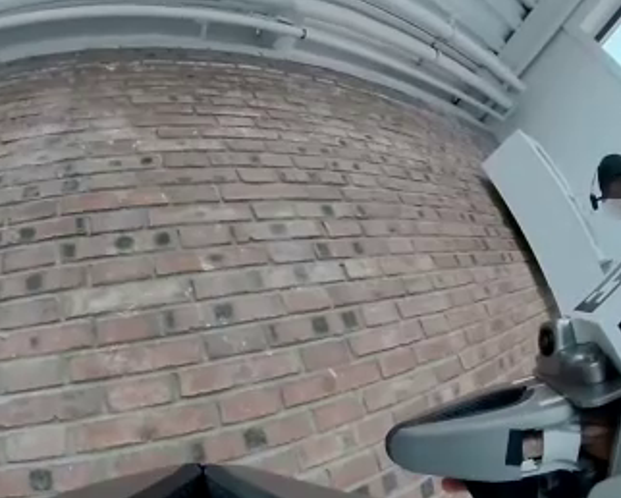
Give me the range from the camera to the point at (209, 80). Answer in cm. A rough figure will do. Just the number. 97
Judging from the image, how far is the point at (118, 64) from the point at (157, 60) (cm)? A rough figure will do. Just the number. 15
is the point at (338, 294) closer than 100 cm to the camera yes
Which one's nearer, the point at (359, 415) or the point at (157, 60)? point at (359, 415)
